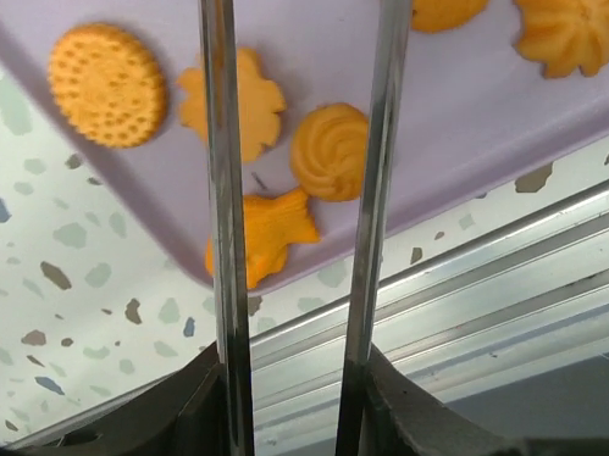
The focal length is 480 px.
> To tow the round cookie near 108,84 further from the centre of the photo, which side of it should the rope be tied to, right or left?
Left.
> Between the round cookie near 108,84 and the swirl cookie near 330,139, which would min() with key set to pixel x return, the round cookie near 108,84 or the swirl cookie near 330,139?
The round cookie.
